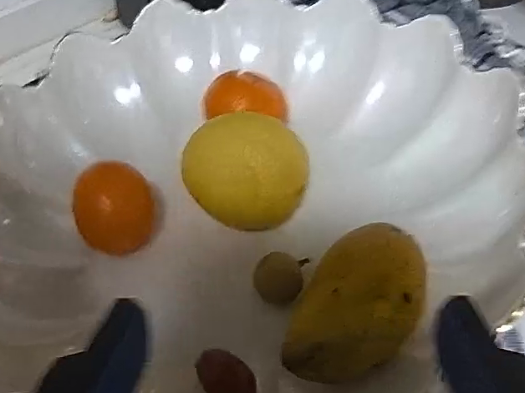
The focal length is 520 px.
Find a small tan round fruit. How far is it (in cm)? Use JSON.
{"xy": [276, 277], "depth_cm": 21.6}
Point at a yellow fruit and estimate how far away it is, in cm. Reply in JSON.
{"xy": [243, 163], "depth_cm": 22.3}
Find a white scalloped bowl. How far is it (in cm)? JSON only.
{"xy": [410, 138], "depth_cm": 28.1}
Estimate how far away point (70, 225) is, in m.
0.259
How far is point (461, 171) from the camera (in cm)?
24.8
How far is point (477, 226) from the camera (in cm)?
22.0
